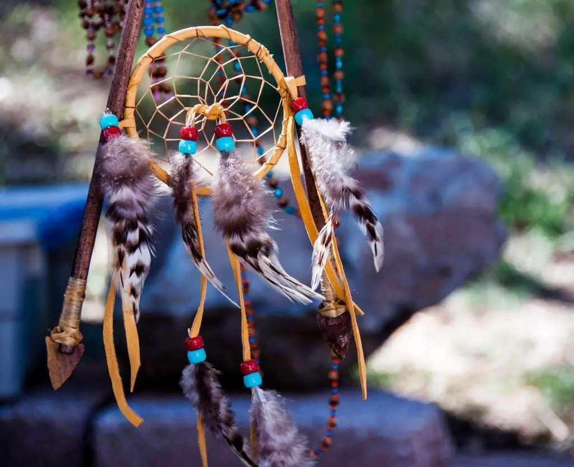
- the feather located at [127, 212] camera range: 49.5 cm
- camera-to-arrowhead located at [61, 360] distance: 51.4 cm
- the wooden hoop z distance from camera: 52.0 cm
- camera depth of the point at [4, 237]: 72.1 cm
